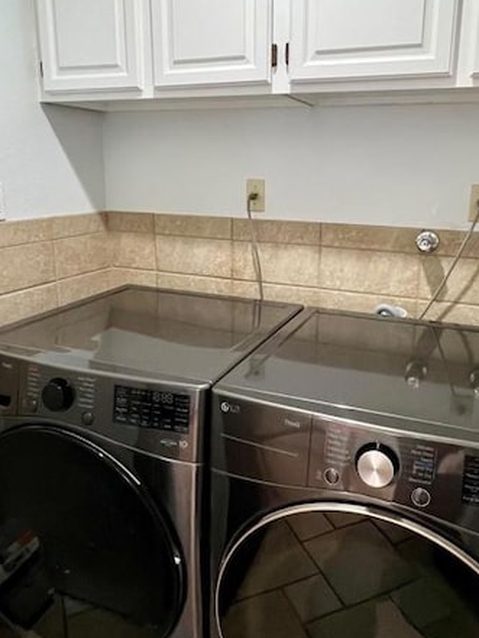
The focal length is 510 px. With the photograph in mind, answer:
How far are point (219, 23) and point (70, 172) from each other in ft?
2.55

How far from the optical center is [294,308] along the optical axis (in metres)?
1.62

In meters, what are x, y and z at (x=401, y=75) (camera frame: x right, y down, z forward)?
(0.39, -0.58, 1.14)

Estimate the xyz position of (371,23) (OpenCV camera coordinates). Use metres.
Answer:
(0.31, -0.70, 1.13)

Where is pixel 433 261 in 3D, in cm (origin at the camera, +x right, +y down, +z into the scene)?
(58, -18, 148)

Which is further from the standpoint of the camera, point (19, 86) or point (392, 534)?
point (19, 86)

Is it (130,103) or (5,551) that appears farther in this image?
(130,103)

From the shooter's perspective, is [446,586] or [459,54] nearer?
[446,586]

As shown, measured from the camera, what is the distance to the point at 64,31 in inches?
59.2

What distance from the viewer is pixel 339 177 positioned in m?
1.56

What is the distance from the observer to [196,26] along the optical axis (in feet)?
4.32

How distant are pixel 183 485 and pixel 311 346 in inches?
18.2

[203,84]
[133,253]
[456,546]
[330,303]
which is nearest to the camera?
[456,546]

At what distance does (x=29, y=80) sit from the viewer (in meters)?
1.60

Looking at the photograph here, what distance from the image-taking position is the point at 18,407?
4.04 ft

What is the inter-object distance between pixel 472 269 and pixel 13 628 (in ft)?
5.19

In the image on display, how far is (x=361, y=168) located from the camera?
1527mm

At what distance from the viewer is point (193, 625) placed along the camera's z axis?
117 centimetres

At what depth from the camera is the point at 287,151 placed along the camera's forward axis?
5.31 feet

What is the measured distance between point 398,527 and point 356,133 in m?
1.12

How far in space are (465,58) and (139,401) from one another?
1.04 meters

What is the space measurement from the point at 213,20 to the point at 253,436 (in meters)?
1.05

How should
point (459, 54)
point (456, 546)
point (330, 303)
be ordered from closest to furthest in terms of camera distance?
1. point (456, 546)
2. point (459, 54)
3. point (330, 303)
